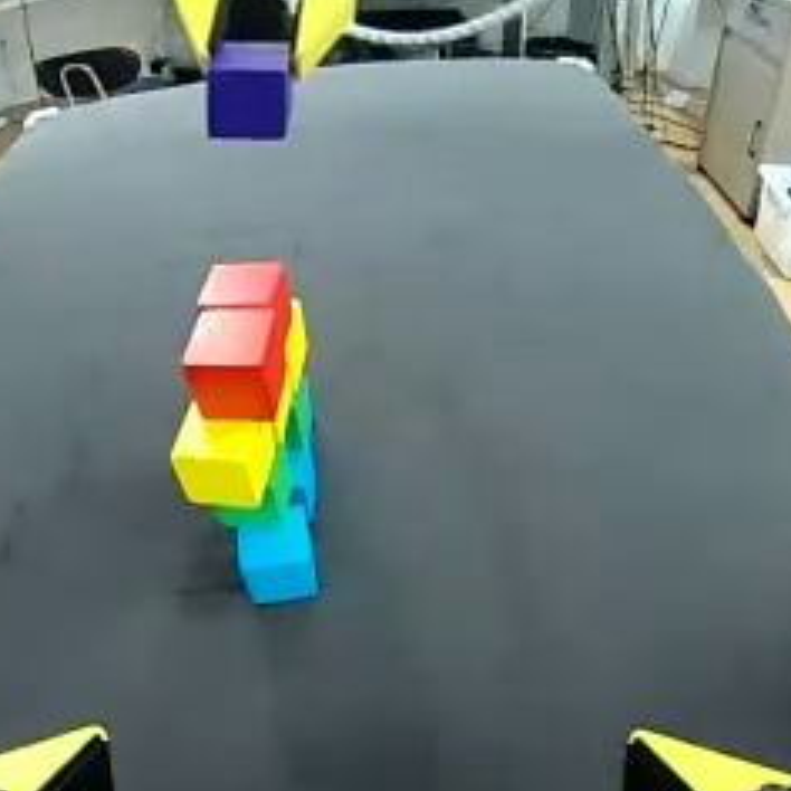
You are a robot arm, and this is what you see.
If someone slid the yellow cube @ <222, 454> over to the purple cube @ <246, 82>, would it travel up or down in the frame?
up

Quick check: is the yellow cube @ <222, 454> less than 9 cm wide? Write 1 for yes and 0 for no.
1

If the purple cube @ <246, 82> had to go to where the red cube @ <239, 343> is, what would the move be in the camera's left/right, up/down and forward/back directions? Measure in cm.
left by 0.2 cm, down by 9.5 cm, forward by 2.6 cm

Considering only the image's vertical axis, to reach the red cube @ <239, 343>, which way does the blue cube @ <276, 554> need to move?
up

